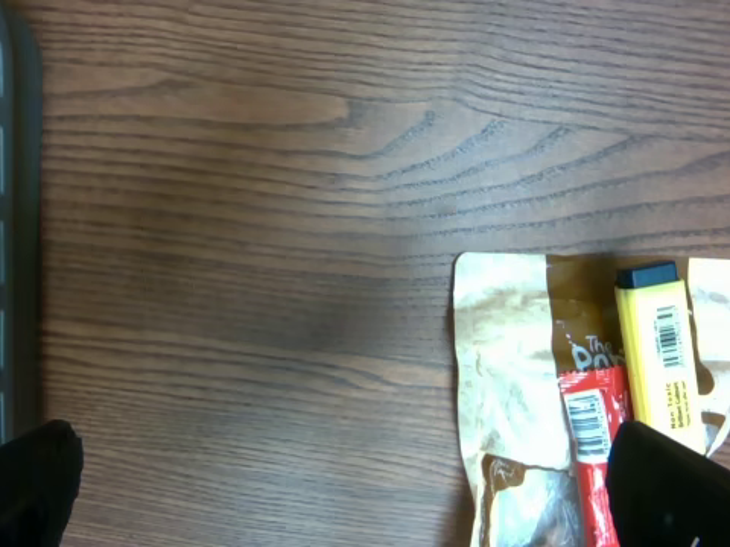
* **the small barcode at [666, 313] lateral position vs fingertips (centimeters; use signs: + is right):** 13.8
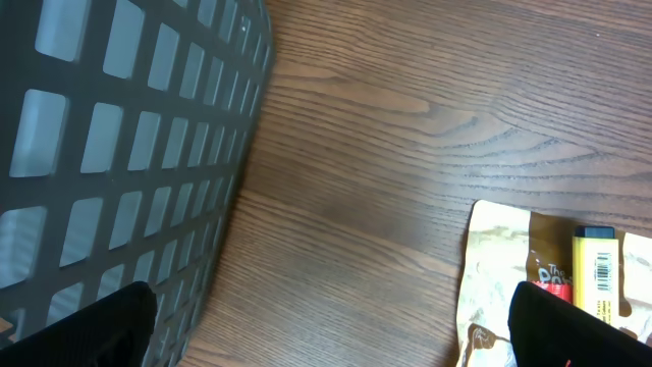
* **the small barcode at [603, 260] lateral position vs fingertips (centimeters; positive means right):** 18.7
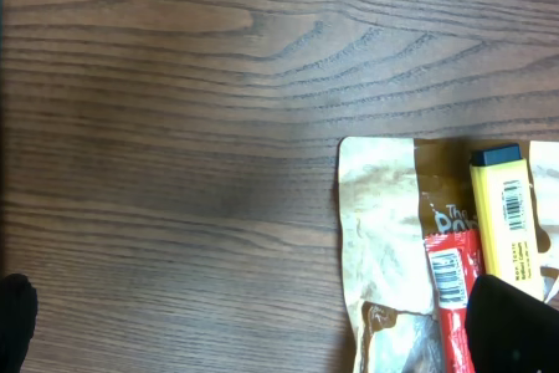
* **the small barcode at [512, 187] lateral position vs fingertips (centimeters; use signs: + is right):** 13.7
